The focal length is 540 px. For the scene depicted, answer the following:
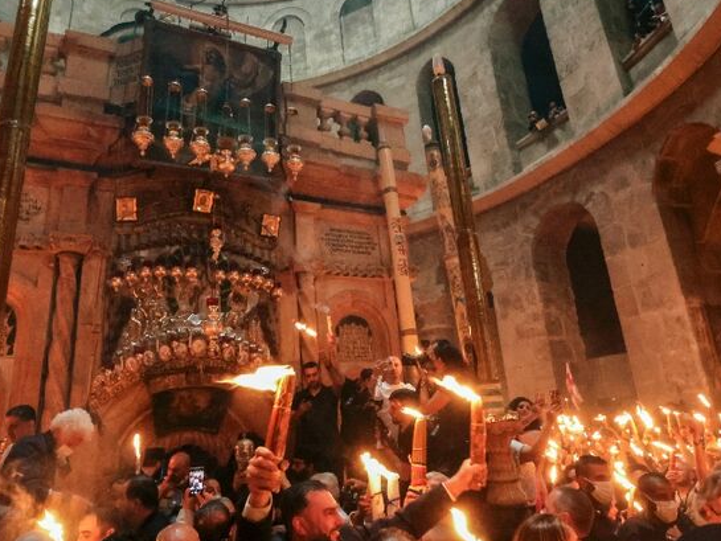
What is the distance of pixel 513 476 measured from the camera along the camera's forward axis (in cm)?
317

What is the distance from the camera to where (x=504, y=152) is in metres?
13.9

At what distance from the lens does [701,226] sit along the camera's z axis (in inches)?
430

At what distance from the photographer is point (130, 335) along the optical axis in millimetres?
6541

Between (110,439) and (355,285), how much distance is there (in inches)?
159

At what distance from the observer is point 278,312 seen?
7687 mm

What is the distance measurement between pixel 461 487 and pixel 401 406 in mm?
1791

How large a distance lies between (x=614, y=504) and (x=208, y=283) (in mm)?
4969

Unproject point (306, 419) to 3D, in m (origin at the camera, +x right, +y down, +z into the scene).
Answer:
(-0.56, 1.49, 5.42)

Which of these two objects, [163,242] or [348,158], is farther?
[348,158]

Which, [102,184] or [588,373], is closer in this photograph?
[102,184]

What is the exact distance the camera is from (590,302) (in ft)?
48.9

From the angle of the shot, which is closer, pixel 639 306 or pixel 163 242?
pixel 163 242

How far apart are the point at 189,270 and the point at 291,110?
318cm

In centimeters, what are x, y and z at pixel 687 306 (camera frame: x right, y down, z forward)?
(578, 63, 1001)

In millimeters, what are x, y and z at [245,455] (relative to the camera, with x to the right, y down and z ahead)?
(-741, 1178, 3427)

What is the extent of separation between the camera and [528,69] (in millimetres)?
15807

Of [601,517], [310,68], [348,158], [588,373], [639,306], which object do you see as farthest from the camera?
[310,68]

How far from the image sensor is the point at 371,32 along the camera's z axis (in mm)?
17776

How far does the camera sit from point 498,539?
306cm

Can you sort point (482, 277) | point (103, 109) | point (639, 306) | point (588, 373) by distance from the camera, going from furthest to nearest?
point (588, 373), point (639, 306), point (103, 109), point (482, 277)

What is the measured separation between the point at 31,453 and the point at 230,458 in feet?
9.40

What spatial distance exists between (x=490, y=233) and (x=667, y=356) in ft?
16.9
